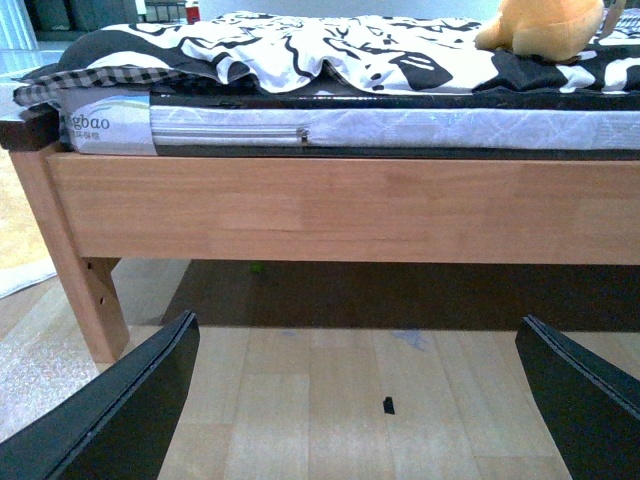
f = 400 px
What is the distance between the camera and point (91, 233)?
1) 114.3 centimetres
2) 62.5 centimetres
2
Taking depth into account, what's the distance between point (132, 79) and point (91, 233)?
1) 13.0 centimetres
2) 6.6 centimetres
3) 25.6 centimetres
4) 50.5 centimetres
3
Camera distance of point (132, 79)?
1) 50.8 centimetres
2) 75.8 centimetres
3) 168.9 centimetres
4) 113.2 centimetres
1
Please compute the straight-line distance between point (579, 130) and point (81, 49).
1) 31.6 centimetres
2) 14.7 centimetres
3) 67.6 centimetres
3
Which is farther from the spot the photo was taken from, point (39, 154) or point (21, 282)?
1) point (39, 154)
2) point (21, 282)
2
